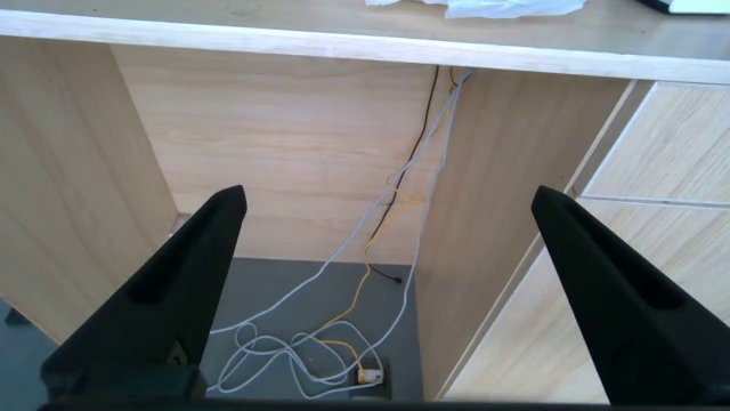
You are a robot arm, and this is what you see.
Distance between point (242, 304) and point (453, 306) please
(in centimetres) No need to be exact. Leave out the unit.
70
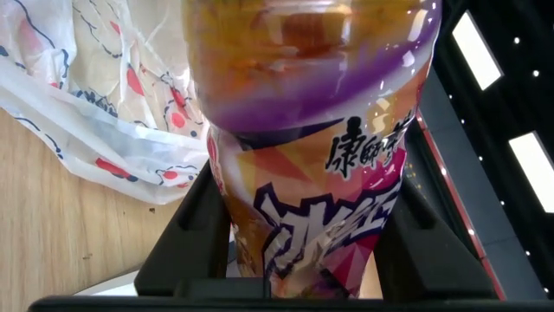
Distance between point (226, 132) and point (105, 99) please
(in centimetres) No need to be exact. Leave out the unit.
19
